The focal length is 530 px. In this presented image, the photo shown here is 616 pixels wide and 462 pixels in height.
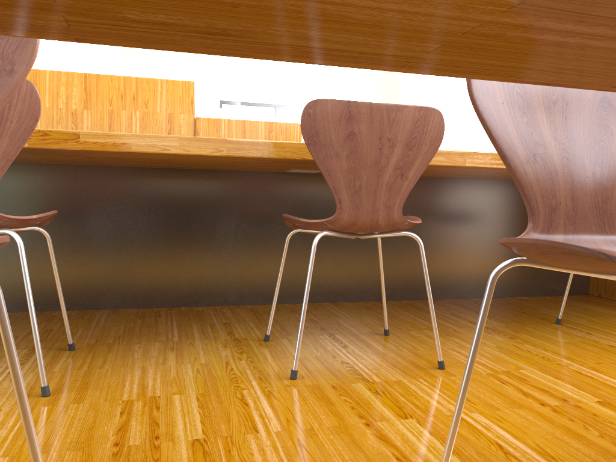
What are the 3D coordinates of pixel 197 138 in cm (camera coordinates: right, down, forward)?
(-29, -25, 142)

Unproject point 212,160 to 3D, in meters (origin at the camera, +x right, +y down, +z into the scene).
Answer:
(-0.29, -0.21, 1.61)

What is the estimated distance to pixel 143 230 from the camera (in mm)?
2098

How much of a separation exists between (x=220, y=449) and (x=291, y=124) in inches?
68.8

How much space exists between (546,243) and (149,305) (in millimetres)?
1769

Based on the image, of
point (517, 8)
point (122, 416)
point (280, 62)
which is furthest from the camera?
point (280, 62)

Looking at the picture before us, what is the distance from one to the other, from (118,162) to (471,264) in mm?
1612

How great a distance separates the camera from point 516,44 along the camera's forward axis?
38 cm

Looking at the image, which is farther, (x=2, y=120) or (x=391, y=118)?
(x=391, y=118)

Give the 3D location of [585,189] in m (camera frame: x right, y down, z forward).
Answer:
(0.44, -0.07, 0.84)

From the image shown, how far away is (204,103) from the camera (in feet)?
22.1

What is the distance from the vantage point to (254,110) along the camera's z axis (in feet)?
22.7

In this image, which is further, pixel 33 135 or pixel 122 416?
pixel 33 135

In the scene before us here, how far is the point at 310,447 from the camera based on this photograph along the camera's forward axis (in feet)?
3.15

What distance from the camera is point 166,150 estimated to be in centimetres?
141

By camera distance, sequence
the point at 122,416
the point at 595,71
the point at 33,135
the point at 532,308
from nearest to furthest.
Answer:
the point at 595,71 < the point at 122,416 < the point at 33,135 < the point at 532,308

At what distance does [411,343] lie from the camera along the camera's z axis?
169 cm

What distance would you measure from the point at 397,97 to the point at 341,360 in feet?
5.49

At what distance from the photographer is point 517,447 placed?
3.21 ft

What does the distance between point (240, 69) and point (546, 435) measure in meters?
6.44

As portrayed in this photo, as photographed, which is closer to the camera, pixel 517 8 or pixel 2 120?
pixel 517 8

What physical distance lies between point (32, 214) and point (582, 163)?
6.09ft

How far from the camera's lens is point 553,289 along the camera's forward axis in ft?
8.60
